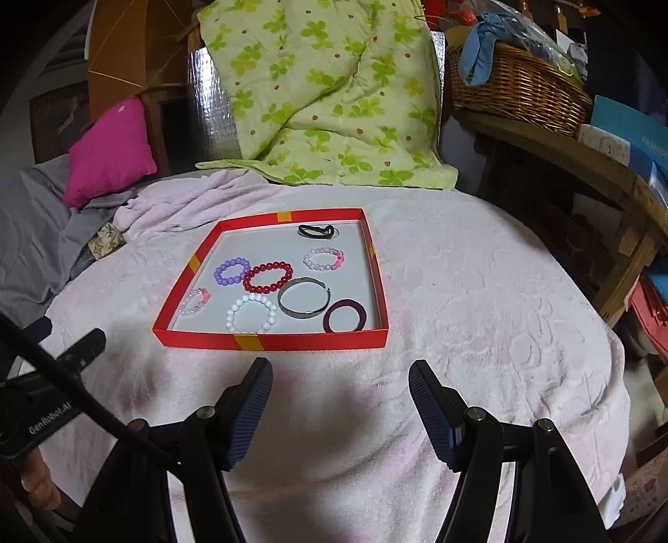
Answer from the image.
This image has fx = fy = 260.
| farther of the shallow red tray seen at (266, 341) and the pale pink blanket seen at (479, 292) | pale pink blanket |
| farther of the spot at (340, 312) and the spot at (236, 109) | spot at (236, 109) |
| farther of the spot at (298, 378) and the spot at (157, 221) | spot at (157, 221) |
| farther of the spot at (179, 266) and the spot at (308, 80) | spot at (308, 80) |
| distance the shallow red tray seen at (266, 341) to the spot at (236, 109) (centimetres) | 91 |
| the pale pink blanket seen at (479, 292) to the spot at (179, 266) straight line (centimetres) | 47 |
